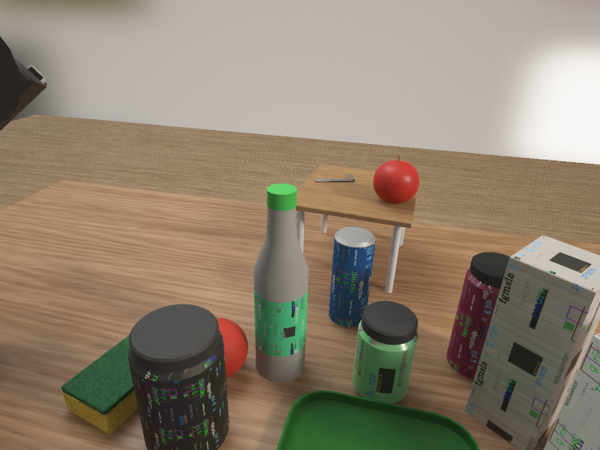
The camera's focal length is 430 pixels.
> Compute the depth of the box at x=538, y=337 in camera coordinates.
38.3cm
> Quick one: depth of the hex key at x=335, y=179?
72.7cm
> Pixel x=242, y=443 — depth?
43.0cm
> What is the distance between the camera and the can at x=351, y=275?
55.0cm
> Say the depth of the jar at x=180, y=382.
35.5cm
> What's the distance between the box at x=538, y=337 and the hex key at x=335, y=179?
41.6cm
> Between pixel x=276, y=195 and pixel x=82, y=221, which is nearer the lens?
pixel x=276, y=195
